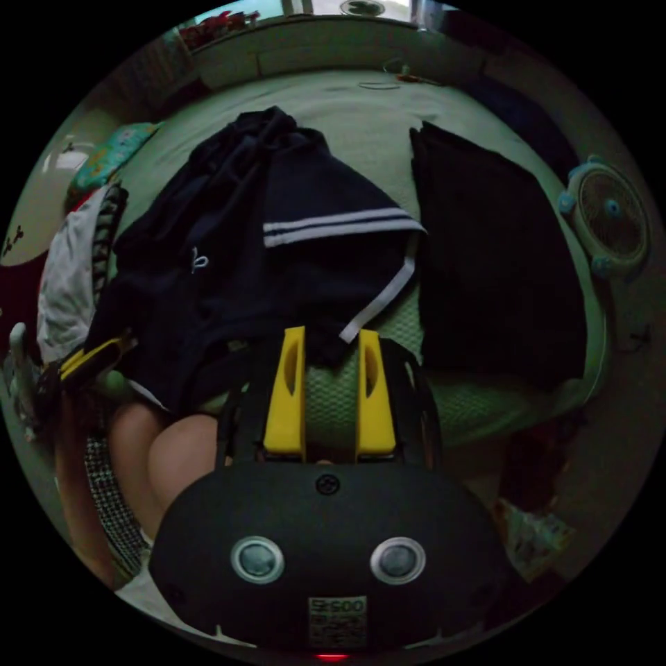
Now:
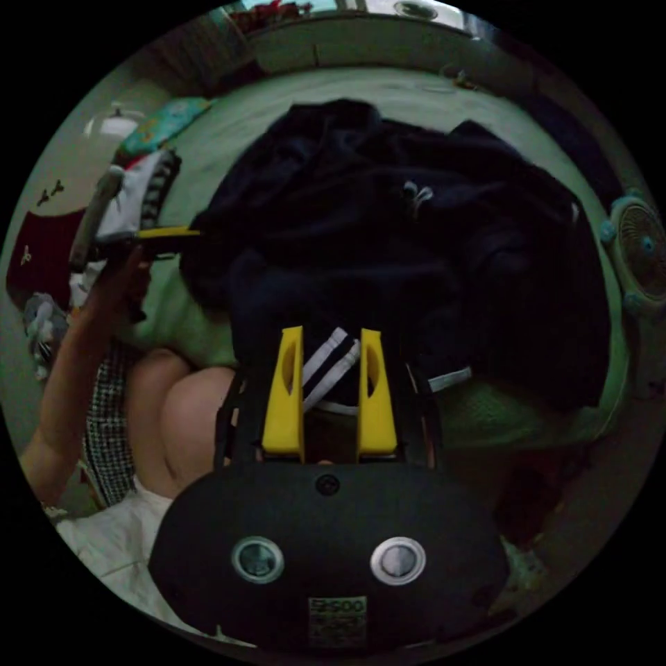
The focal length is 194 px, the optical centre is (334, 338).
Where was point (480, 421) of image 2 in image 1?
[468, 415]
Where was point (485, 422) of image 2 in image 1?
[473, 415]
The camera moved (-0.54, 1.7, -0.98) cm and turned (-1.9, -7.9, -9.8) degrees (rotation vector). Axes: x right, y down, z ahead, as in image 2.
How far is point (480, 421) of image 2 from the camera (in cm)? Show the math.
In image 1: (468, 415)
Lens distortion: too large to triangulate
Depth ≈ 19.2 cm
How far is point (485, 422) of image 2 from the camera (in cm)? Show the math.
In image 1: (473, 415)
Lens distortion: too large to triangulate
Depth ≈ 19.1 cm
